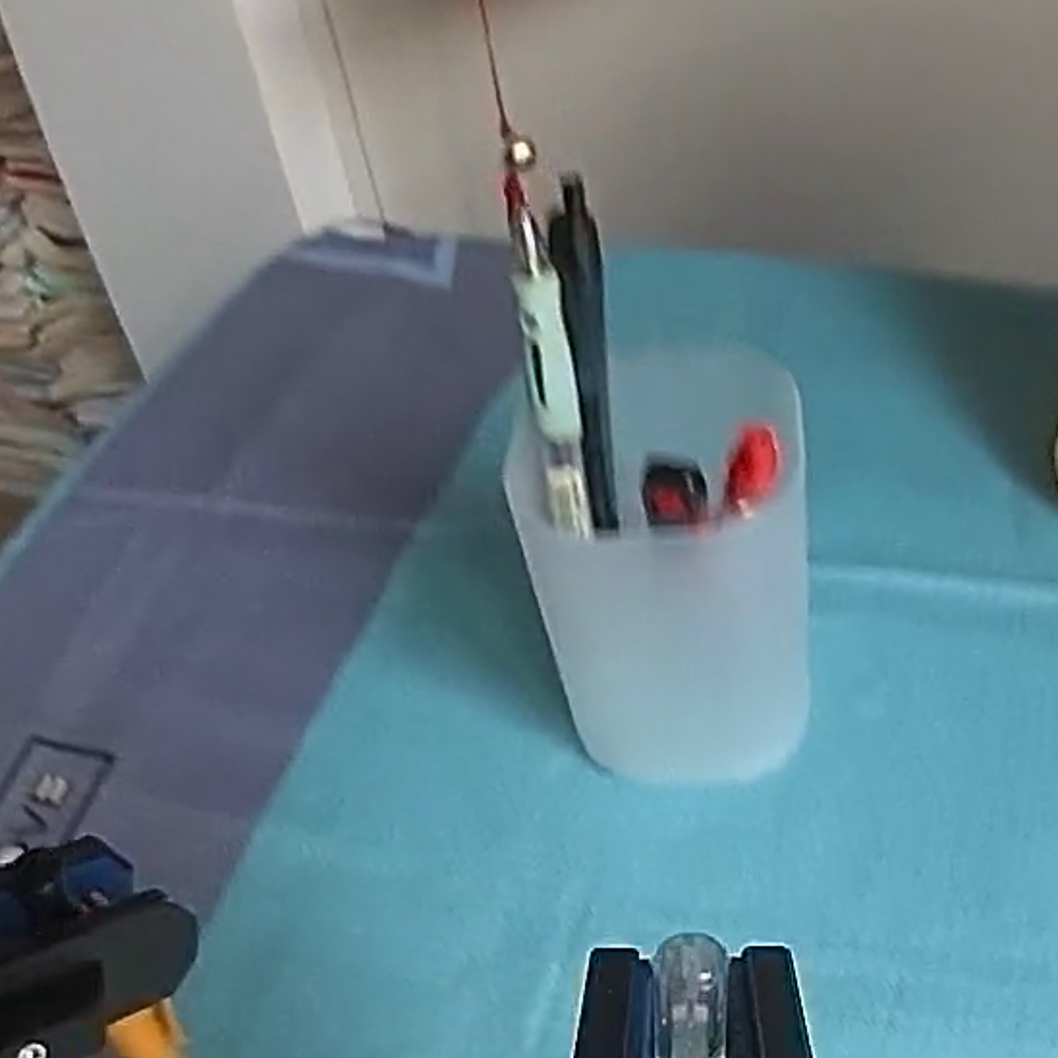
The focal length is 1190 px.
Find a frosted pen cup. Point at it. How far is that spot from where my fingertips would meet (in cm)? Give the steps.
Where the fingertips would meet: at (694, 1005), depth: about 12.9 cm
Frosted pen cup: at (676, 634), depth: about 27.7 cm
Forward = object depth - fingertip depth = 27.7 - 12.9 = 14.8 cm
Right of the fingertips: about -0.3 cm
Down from the fingertips: about -4.6 cm
Straight-line distance = sqrt(forward^2 + right^2 + down^2) = sqrt(14.8^2 + (-0.3)^2 + (-4.6)^2) = 15.5 cm
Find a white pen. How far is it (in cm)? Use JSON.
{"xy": [688, 964], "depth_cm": 12.6}
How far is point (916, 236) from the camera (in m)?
0.680
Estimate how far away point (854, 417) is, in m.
0.418
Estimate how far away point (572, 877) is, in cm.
31.0
